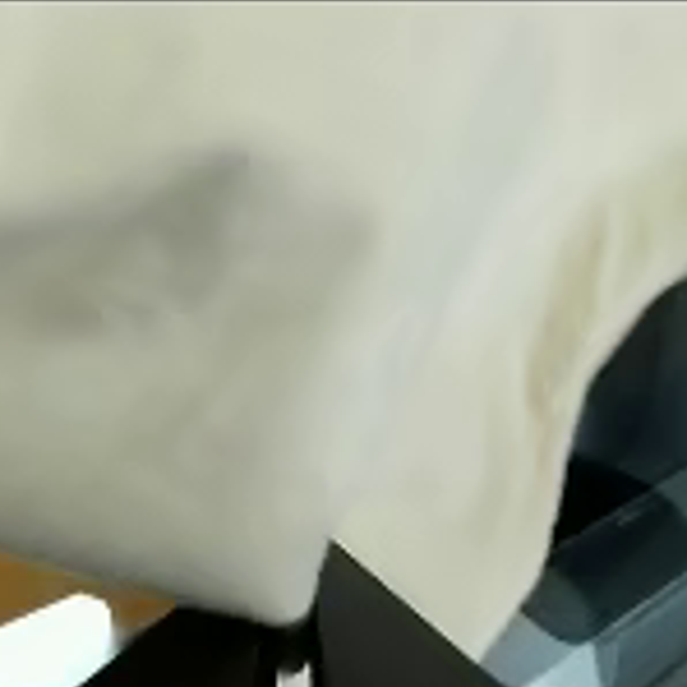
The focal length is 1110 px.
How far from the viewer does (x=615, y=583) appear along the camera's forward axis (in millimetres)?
373

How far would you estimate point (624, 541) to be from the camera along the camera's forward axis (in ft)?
1.244

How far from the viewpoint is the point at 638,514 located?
386 mm

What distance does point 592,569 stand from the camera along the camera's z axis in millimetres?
368

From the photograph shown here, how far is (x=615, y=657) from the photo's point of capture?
38.6 centimetres

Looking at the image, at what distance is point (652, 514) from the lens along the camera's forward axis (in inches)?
15.37

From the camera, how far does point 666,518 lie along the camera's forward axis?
1.297ft
